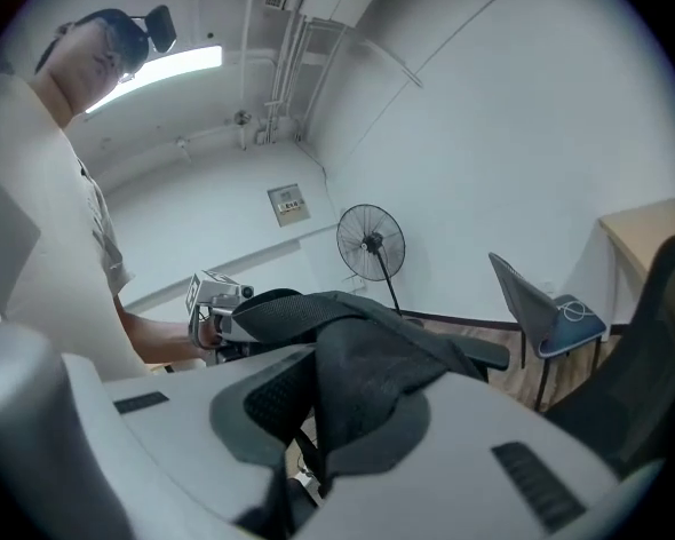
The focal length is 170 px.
does the point at x=219, y=119 sit closer to the lens than the point at x=198, y=157 does
Yes.
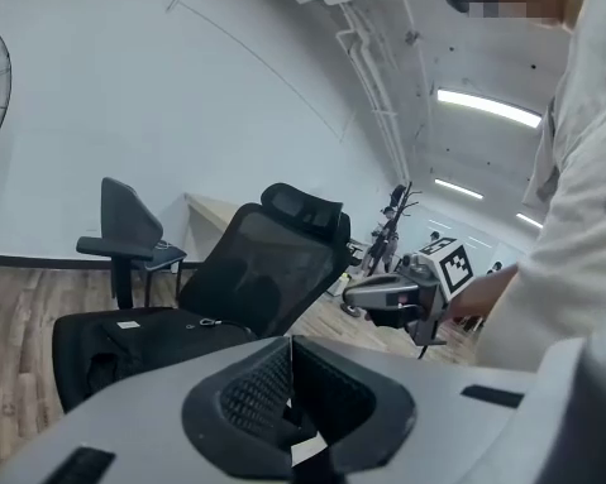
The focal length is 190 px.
does the point at x=338, y=302 sit closer to the lens than the point at x=327, y=181 does
Yes.
